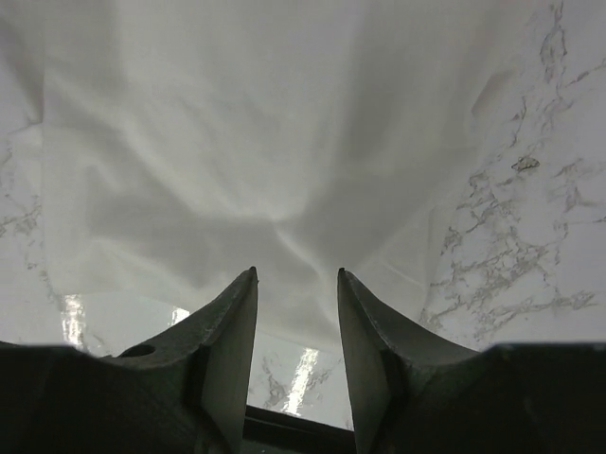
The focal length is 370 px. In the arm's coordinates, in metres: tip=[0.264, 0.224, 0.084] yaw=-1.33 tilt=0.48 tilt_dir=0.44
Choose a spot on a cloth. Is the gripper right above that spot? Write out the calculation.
Cloth: at (294, 139)
Where the gripper would land: (308, 224)
Offset right in the picture ≈ -0.008 m
Offset up in the picture ≈ 0.046 m
Picture right, in the arm's axes = (cos(yaw), sin(yaw)) = (cos(-1.33), sin(-1.33)) = (0.238, -0.971)
Picture up, in the arm's axes = (-sin(yaw), cos(yaw)) = (0.971, 0.238)
Move = offset right * picture right + offset up * picture up = -0.008 * (0.238, -0.971) + 0.046 * (0.971, 0.238) = (0.043, 0.019) m
New position = tip + move = (0.264, 0.224) + (0.043, 0.019) = (0.307, 0.243) m
Length of the move = sqrt(0.043^2 + 0.019^2) = 0.047 m
Lined up (within 0.02 m)? 0.047 >= 0.02, so no
